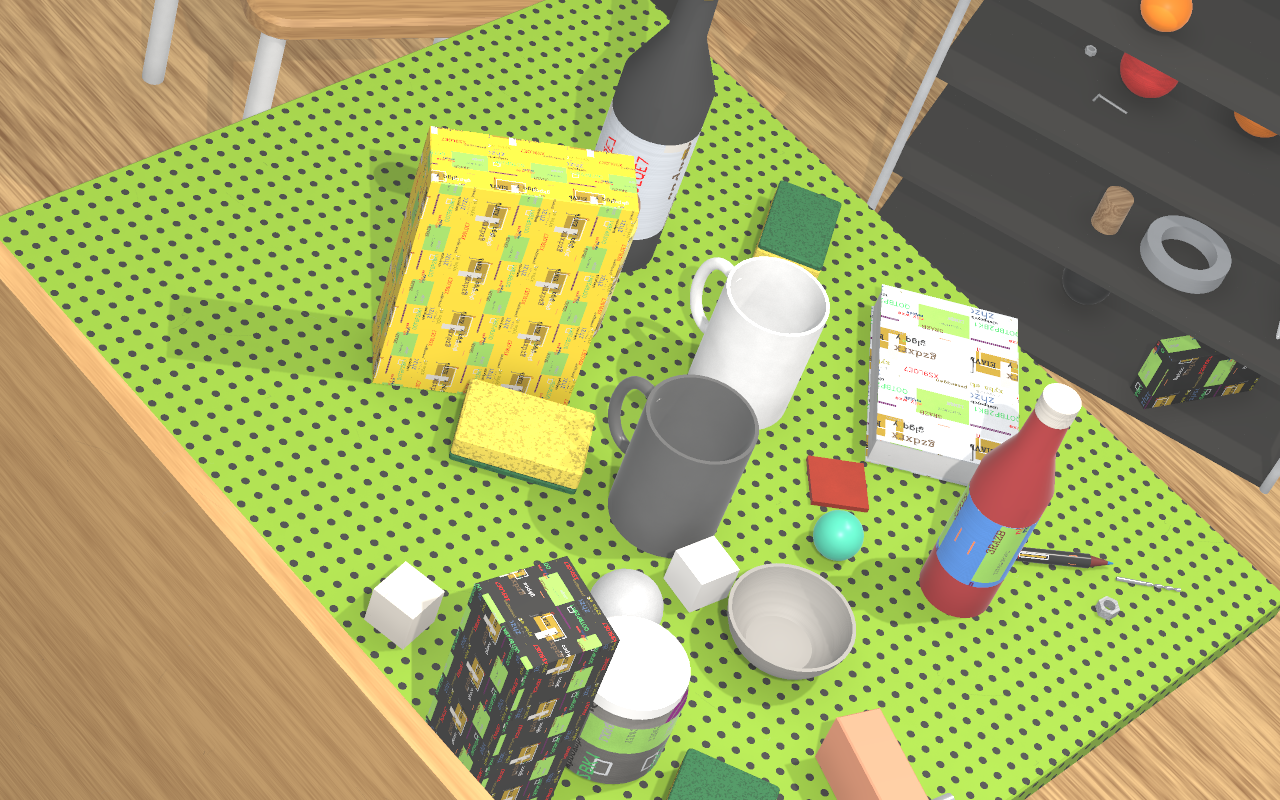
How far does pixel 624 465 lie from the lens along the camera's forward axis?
2129 millimetres

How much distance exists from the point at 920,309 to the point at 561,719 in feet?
2.12

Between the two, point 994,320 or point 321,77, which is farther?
point 321,77

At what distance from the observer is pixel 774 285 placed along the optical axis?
2249 mm

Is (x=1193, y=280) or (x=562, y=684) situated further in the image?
(x=1193, y=280)

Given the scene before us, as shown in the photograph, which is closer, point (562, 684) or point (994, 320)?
point (562, 684)

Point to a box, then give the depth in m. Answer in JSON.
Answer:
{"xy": [502, 264], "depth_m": 2.094}

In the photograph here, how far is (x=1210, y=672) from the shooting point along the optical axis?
132.02 inches

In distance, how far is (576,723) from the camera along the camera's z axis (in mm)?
1880

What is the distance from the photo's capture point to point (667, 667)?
1955 mm

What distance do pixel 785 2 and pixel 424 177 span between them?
200.4 centimetres

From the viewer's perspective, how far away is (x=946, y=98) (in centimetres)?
365.7

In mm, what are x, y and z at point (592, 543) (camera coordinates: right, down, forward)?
(-36, 110, 2137)

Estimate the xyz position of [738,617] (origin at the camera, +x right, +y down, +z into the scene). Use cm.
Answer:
(7.4, 16.4, 210.9)

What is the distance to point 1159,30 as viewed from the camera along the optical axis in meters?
3.30

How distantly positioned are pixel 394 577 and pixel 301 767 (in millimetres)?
202

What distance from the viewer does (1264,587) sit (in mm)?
2295

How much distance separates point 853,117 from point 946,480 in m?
1.64
